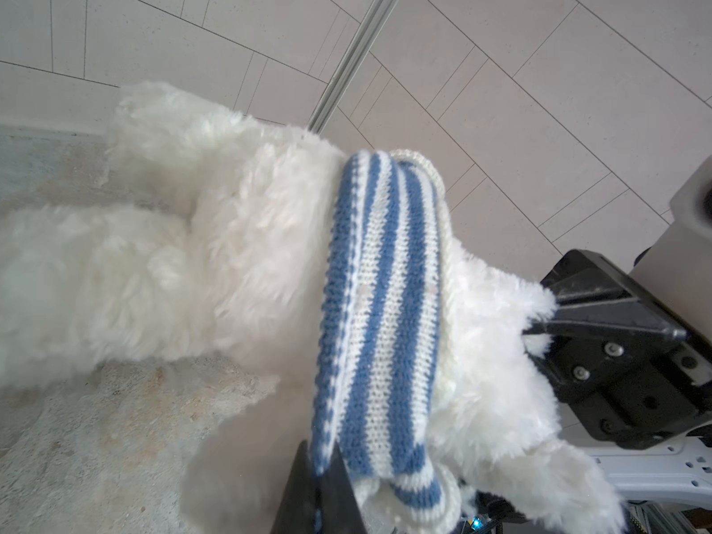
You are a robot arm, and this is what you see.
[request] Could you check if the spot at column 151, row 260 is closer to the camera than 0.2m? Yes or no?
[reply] yes
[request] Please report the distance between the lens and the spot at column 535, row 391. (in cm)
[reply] 14.4cm
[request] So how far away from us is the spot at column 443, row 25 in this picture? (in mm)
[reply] 671mm
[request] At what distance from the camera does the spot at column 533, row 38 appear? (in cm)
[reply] 60.9cm
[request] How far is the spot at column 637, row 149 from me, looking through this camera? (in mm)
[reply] 569mm
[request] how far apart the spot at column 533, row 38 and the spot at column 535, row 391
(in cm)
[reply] 67.9cm
